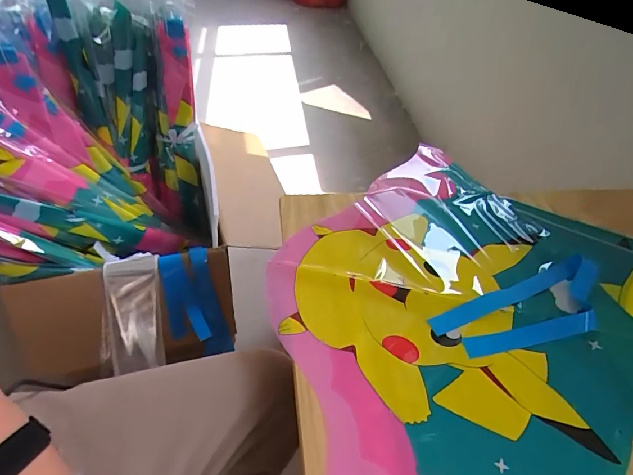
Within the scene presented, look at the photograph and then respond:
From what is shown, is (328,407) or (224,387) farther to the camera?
(224,387)

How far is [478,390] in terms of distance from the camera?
0.446 m

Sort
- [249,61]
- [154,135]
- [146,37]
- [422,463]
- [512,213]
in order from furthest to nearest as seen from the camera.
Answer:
[249,61], [154,135], [146,37], [512,213], [422,463]

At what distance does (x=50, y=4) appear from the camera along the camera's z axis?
2.403 ft

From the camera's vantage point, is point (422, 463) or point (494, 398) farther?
point (494, 398)

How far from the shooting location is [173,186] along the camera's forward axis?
1.030 metres

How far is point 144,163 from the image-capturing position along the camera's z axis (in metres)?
0.982

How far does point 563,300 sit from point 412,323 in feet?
0.727

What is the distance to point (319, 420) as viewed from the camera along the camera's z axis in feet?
1.338

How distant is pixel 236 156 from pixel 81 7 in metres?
0.456

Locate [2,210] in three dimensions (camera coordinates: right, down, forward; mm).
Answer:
(-525, -46, 665)

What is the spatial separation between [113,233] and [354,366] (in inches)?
24.09

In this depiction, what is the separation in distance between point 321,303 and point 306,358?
0.093m

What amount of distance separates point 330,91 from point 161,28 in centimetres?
125.7

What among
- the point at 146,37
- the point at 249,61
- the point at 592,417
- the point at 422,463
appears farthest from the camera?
the point at 249,61

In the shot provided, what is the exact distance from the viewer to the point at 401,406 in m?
0.426

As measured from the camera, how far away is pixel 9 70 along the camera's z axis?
0.683 m

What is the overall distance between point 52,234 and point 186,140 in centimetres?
36.5

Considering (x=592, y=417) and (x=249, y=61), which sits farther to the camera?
(x=249, y=61)

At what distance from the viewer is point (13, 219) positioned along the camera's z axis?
0.675 metres

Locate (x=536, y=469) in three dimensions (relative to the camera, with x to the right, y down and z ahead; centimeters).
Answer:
(21.5, 22.6, 38.8)

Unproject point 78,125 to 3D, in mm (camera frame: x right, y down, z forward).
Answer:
(-490, -231, 820)

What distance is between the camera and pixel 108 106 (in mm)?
863
